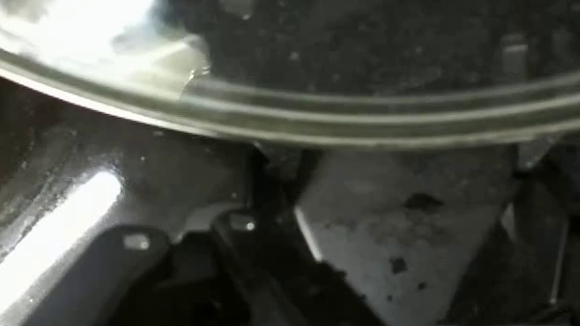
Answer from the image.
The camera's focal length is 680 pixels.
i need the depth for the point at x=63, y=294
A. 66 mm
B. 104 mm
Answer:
B.
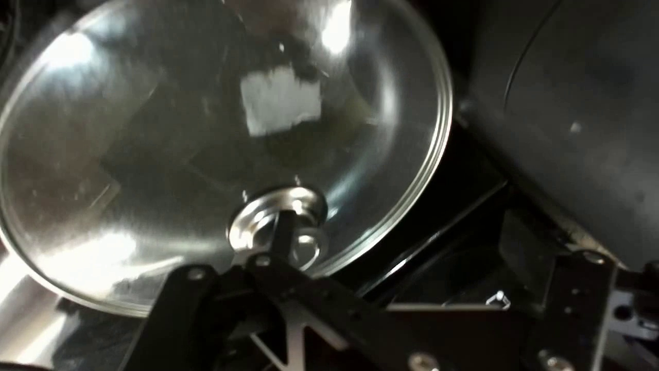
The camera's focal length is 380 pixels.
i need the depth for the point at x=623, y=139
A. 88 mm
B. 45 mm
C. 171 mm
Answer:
C.
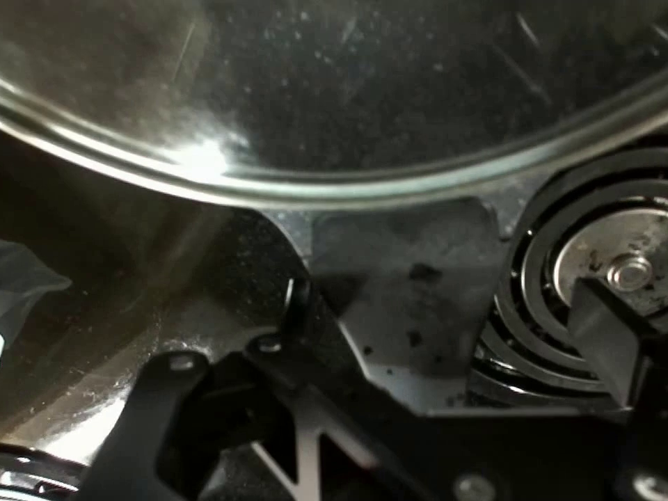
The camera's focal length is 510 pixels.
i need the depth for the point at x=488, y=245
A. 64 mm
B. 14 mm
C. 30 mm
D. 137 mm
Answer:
D.
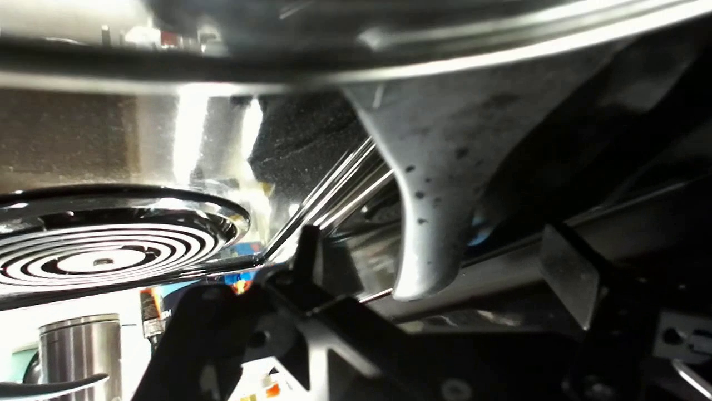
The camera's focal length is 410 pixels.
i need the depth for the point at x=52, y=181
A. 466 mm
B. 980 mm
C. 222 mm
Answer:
C.
